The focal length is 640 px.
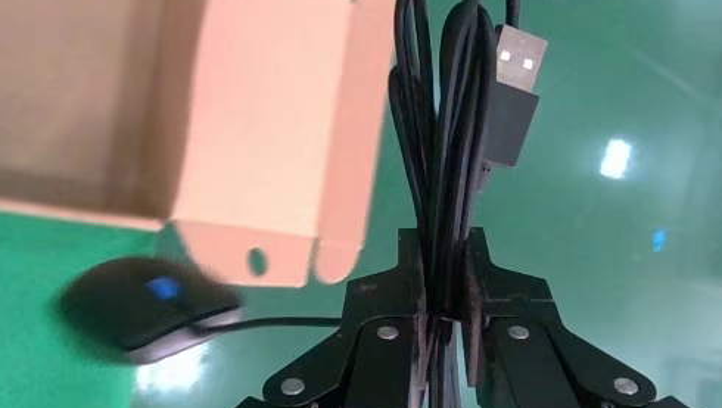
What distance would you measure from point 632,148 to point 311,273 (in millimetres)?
702

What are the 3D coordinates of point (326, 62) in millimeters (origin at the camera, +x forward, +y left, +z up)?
(591, 30, 126)

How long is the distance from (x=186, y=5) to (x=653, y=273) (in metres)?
0.955

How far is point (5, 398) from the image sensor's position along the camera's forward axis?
45.1cm

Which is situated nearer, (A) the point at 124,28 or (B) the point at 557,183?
(A) the point at 124,28

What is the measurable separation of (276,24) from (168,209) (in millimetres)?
182

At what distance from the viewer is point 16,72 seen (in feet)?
1.468

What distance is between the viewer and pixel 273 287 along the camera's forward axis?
572 millimetres

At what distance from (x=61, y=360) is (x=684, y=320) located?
1.155m

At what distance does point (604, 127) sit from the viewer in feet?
3.280

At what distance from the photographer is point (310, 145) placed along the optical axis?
1.913 feet

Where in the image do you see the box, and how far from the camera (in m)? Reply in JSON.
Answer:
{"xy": [11, 49], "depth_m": 0.445}

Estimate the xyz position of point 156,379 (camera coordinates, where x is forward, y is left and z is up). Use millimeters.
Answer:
(517, 163, -141)

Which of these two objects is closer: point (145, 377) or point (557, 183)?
point (145, 377)

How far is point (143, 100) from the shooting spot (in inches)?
19.72

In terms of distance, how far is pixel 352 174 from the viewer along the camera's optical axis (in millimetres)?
615

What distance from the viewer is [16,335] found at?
0.455 m

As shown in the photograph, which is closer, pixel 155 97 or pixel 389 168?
pixel 155 97
